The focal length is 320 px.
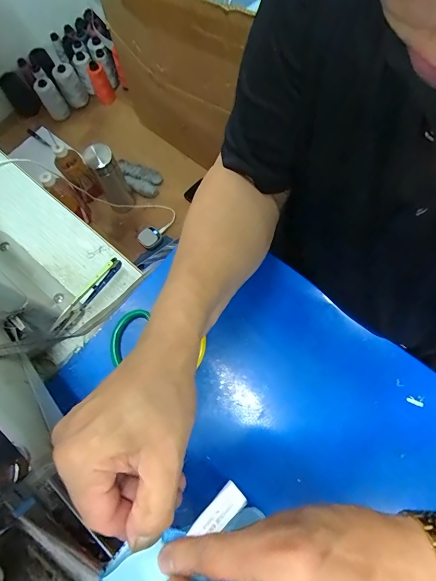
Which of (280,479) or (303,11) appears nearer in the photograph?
(303,11)

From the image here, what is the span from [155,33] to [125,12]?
74 mm

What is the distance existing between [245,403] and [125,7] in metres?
0.728

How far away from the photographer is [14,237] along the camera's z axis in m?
0.453

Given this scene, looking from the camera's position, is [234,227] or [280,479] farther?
[280,479]

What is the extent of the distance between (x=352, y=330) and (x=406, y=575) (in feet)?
0.899

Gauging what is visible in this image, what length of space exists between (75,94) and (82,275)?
73.2 centimetres

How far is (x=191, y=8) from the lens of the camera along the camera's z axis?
47.8 centimetres

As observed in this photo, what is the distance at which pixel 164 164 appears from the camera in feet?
3.136

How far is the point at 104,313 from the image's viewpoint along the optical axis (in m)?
0.405

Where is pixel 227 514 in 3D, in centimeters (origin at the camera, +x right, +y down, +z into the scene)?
(0.6, 13.5, 19.2)

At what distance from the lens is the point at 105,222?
917 millimetres

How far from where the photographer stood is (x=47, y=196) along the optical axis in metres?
0.483

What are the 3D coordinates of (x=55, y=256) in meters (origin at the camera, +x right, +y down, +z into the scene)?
(-0.229, -0.047, 0.449)

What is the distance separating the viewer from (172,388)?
0.642 ft

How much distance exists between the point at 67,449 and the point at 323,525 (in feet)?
0.468

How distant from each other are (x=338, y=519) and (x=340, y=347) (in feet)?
0.826

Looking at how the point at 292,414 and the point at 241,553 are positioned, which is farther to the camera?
the point at 292,414

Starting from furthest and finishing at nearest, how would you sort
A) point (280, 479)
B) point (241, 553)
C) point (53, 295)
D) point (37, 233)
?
point (37, 233)
point (53, 295)
point (280, 479)
point (241, 553)

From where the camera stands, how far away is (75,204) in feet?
2.731

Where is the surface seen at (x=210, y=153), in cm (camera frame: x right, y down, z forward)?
(-1.7, -33.4, 77.6)

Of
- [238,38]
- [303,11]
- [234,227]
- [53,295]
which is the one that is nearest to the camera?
[303,11]

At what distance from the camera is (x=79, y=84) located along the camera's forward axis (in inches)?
35.97
